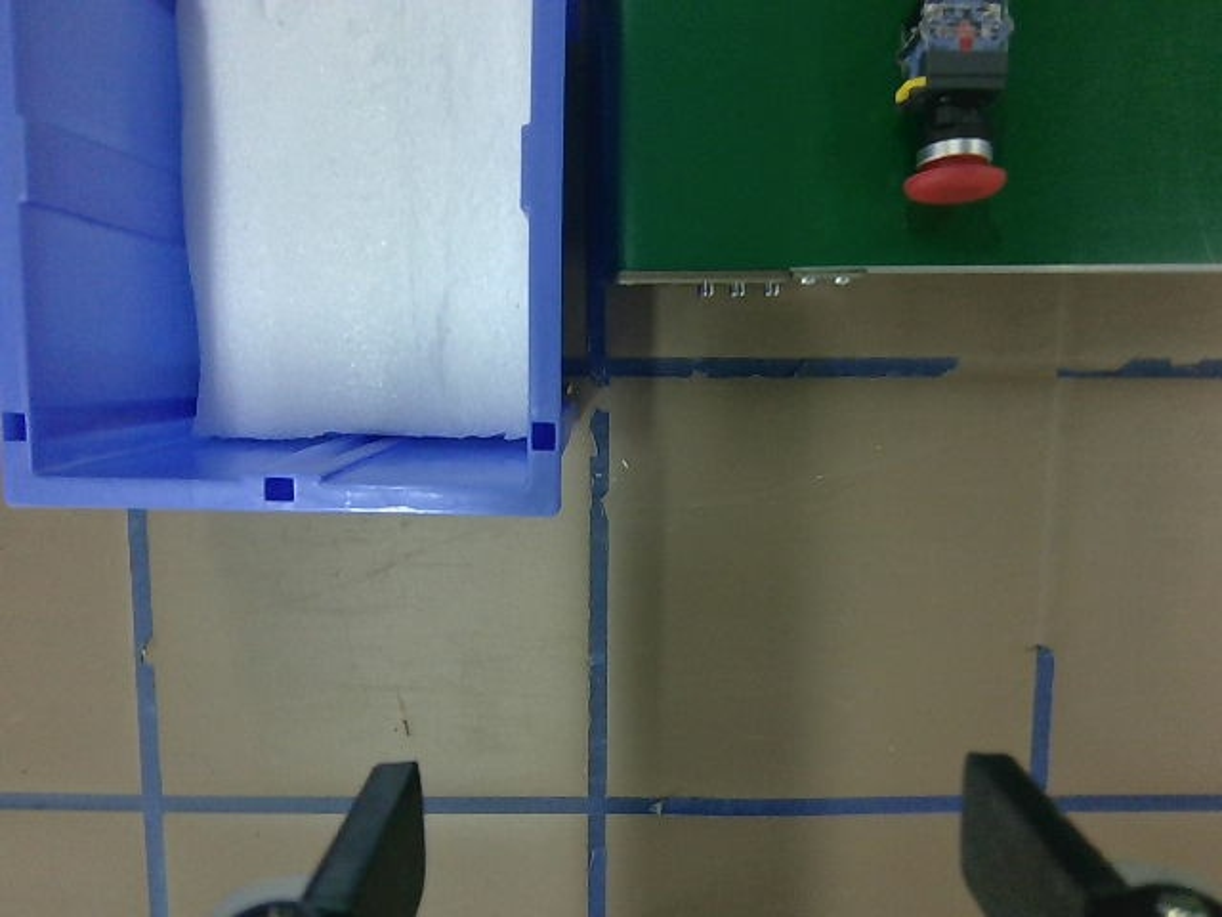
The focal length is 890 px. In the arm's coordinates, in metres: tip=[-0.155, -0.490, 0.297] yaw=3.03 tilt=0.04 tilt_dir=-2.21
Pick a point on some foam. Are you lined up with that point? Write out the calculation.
Foam: pixel (354, 125)
Going straight down, the gripper lands at: (633, 526)
Offset right in the image: about -0.127 m
Offset up in the image: about 0.195 m
Image right, in the arm's axes = (cos(yaw), sin(yaw)) = (cos(3.03), sin(3.03)) = (-0.994, 0.111)
Image up, in the arm's axes = (-sin(yaw), cos(yaw)) = (-0.111, -0.994)
Move = offset right * image right + offset up * image up = -0.127 * (-0.994, 0.111) + 0.195 * (-0.111, -0.994) = (0.105, -0.208) m
Target = tip + move = (-0.155, -0.490) + (0.105, -0.208) = (-0.050, -0.698) m
Length of the move = sqrt(0.105^2 + (-0.208)^2) = 0.233 m
Lined up (within 0.02 m)? 0.233 >= 0.02, so no
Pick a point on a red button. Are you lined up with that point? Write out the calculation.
Red button: pixel (957, 180)
Going straight down, the gripper lands at: (633, 526)
Offset right in the image: about 0.131 m
Offset up in the image: about 0.153 m
Image right, in the arm's axes = (cos(yaw), sin(yaw)) = (cos(3.03), sin(3.03)) = (-0.994, 0.111)
Image up, in the arm's axes = (-sin(yaw), cos(yaw)) = (-0.111, -0.994)
Move = offset right * image right + offset up * image up = 0.131 * (-0.994, 0.111) + 0.153 * (-0.111, -0.994) = (-0.147, -0.138) m
Target = tip + move = (-0.155, -0.490) + (-0.147, -0.138) = (-0.302, -0.628) m
Length of the move = sqrt((-0.147)^2 + (-0.138)^2) = 0.202 m
Lined up (within 0.02 m)? 0.202 >= 0.02, so no
